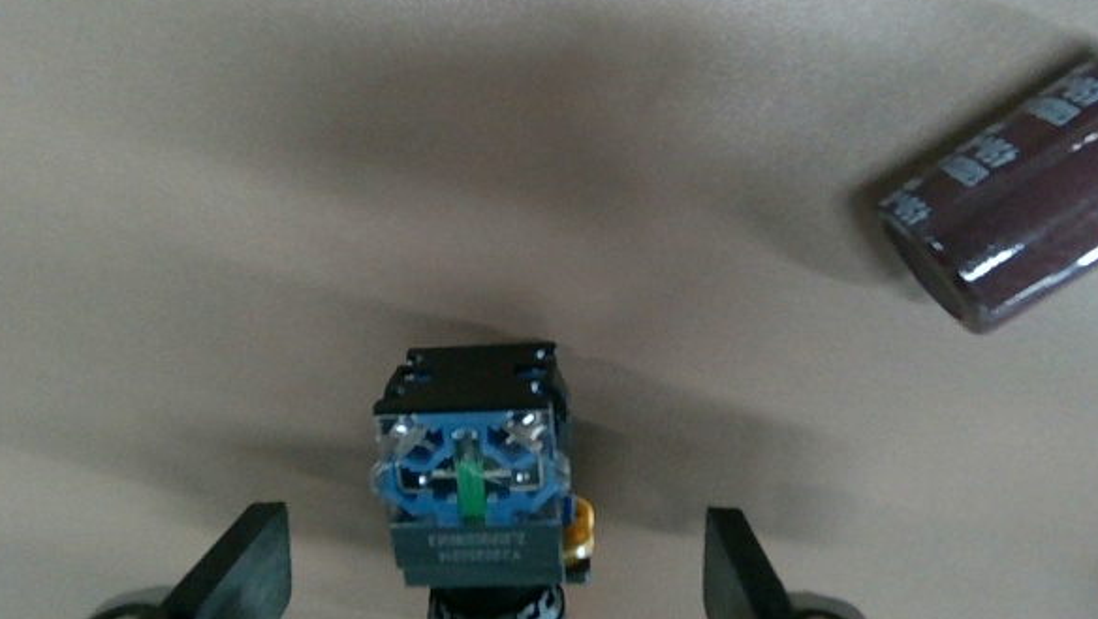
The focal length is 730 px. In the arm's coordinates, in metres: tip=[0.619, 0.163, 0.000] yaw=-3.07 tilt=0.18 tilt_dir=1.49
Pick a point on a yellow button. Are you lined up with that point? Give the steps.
Yellow button: pixel (489, 561)
Going straight down, the gripper lands at: (503, 525)
Error right in the picture: about 0.000 m
Error up in the picture: about 0.010 m (measured parallel to the ground, though from here the point appears below the landing spot)
Picture right, in the arm's axes = (cos(yaw), sin(yaw)) = (cos(-3.07), sin(-3.07)) = (-0.997, -0.072)
Picture up, in the arm's axes = (-sin(yaw), cos(yaw)) = (0.072, -0.997)
Move = error right * picture right + error up * picture up = 0.000 * (-0.997, -0.072) + 0.010 * (0.072, -0.997) = (0.001, -0.010) m
Goal = tip + move = (0.619, 0.163) + (0.001, -0.010) = (0.620, 0.153) m
Distance to move = sqrt(0.001^2 + (-0.010)^2) = 0.010 m
Lined up (within 0.02 m)? 0.010 < 0.02, so yes
